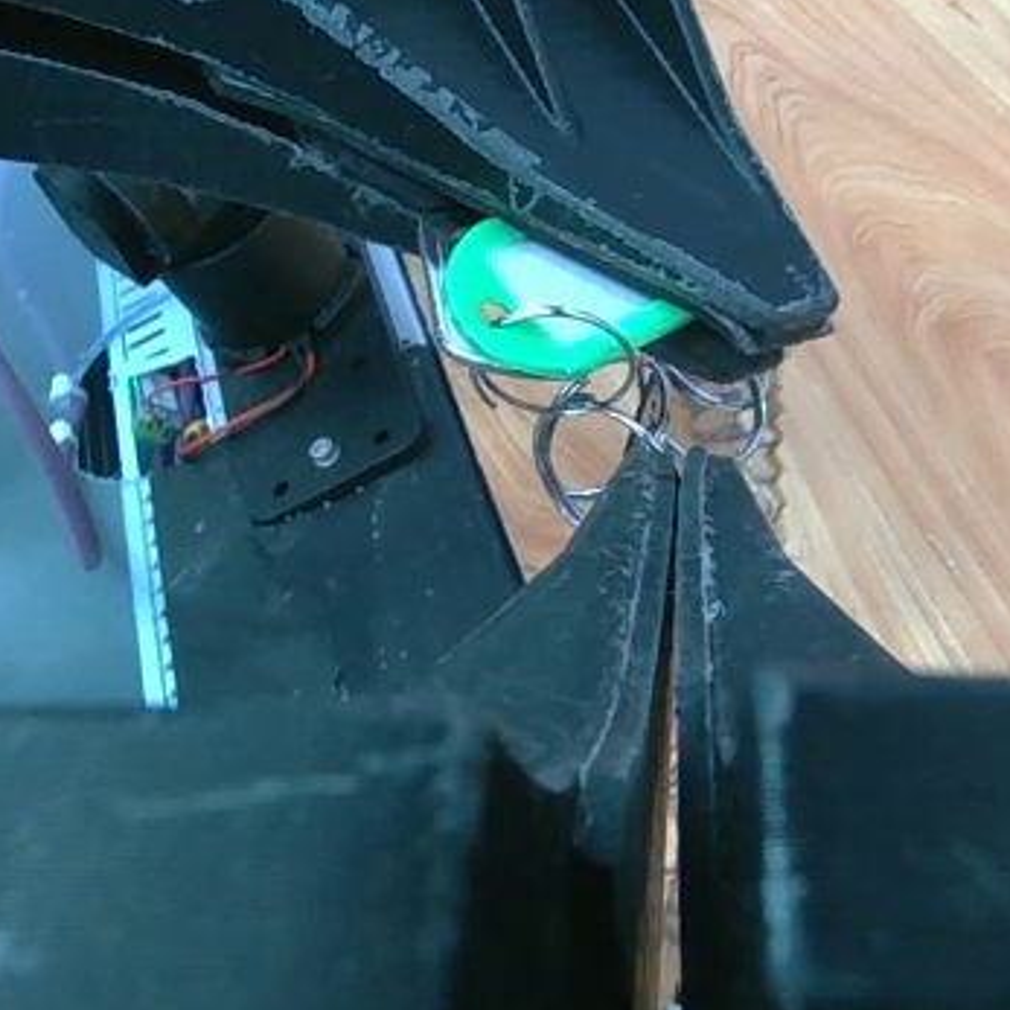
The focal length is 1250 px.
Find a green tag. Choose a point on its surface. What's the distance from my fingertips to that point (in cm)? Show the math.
Where the fingertips would meet: pixel (627, 485), depth ≈ 14.9 cm
Green tag: pixel (505, 275), depth ≈ 14.8 cm
Forward = object depth - fingertip depth = 14.8 - 14.9 = -0.1 cm
Right of the fingertips ≈ -1.4 cm
Down from the fingertips ≈ -2.5 cm
Distance = √(forward² + right² + down²) = √((-0.1)² + (-1.4)² + (-2.5)²) = 2.9 cm
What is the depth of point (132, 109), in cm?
14.4
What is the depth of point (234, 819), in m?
0.032
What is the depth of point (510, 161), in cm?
14.1
